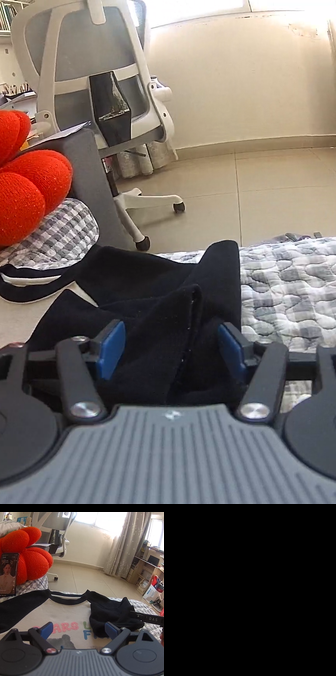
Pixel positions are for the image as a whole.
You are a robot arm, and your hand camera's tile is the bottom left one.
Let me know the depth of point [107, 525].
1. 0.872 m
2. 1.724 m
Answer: 2.
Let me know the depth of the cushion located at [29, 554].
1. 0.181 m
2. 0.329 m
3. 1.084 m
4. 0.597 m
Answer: 2.
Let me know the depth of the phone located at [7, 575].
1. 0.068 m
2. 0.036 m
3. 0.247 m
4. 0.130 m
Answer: 3.
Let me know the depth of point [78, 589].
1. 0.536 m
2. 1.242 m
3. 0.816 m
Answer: 2.
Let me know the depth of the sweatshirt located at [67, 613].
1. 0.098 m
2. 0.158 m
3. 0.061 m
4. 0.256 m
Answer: 4.
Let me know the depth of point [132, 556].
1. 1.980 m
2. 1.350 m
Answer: 1.
